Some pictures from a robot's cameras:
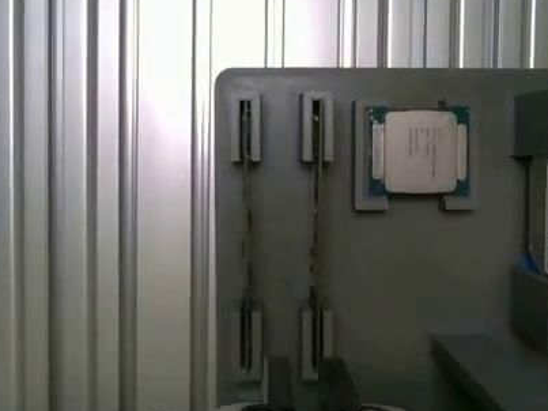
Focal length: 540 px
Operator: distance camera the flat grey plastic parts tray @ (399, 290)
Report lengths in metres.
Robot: 0.295m
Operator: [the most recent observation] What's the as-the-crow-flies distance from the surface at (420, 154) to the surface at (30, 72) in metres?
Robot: 0.213m
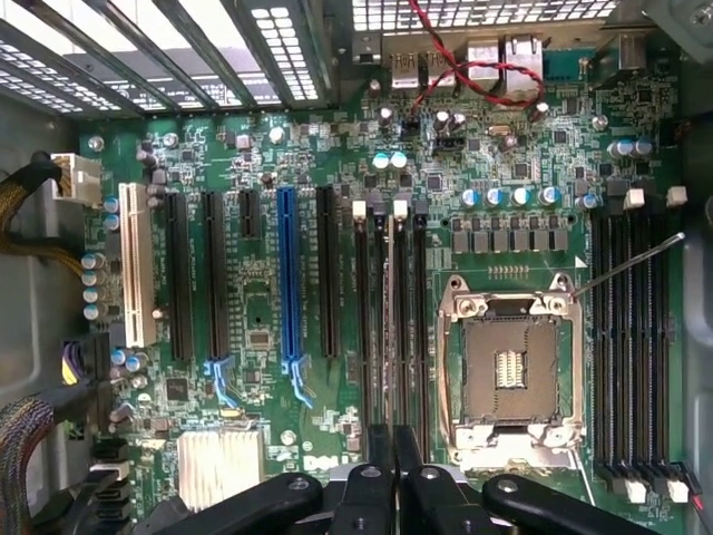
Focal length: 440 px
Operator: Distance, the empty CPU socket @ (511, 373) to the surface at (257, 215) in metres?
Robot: 0.161m
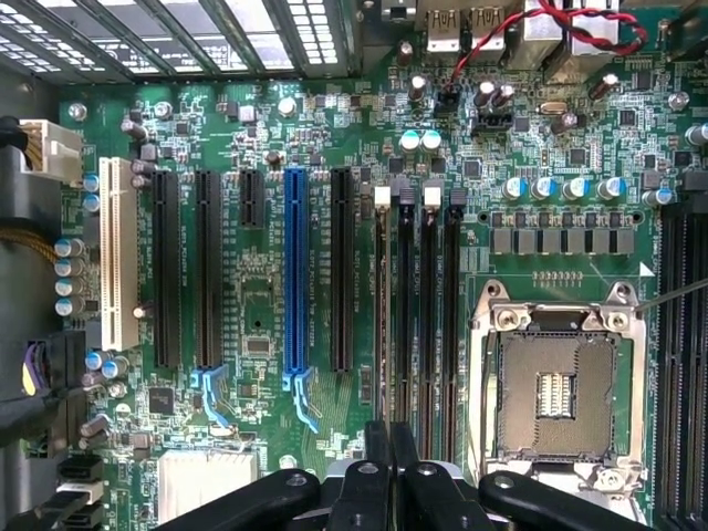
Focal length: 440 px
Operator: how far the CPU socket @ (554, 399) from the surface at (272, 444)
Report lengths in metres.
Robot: 0.131m
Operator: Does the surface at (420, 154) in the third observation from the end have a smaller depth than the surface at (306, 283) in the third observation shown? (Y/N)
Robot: N
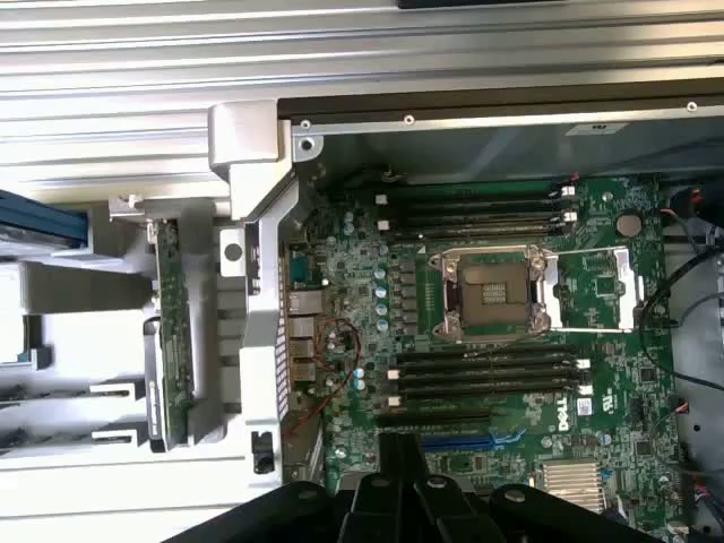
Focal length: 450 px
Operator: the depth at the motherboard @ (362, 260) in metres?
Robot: 0.363m
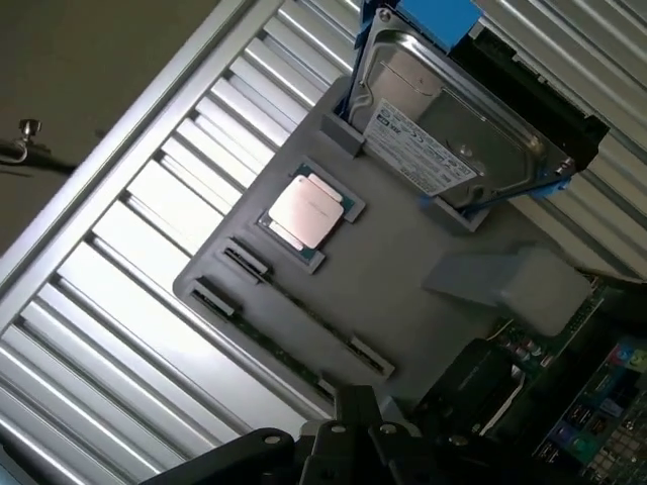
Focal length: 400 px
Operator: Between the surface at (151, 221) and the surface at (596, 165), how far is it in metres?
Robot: 0.350m
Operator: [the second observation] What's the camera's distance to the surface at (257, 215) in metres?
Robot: 0.235m
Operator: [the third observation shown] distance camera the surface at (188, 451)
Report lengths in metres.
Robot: 0.206m
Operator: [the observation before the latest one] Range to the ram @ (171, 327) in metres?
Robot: 0.313m
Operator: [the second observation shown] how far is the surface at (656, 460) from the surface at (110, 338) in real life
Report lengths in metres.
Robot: 0.302m
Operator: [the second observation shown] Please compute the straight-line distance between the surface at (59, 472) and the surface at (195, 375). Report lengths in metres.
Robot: 0.087m
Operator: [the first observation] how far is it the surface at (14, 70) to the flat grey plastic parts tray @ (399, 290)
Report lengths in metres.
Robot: 0.242m
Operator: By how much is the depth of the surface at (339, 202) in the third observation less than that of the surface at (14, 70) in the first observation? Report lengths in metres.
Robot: 0.092m
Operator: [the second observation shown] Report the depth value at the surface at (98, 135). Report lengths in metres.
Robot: 0.240m
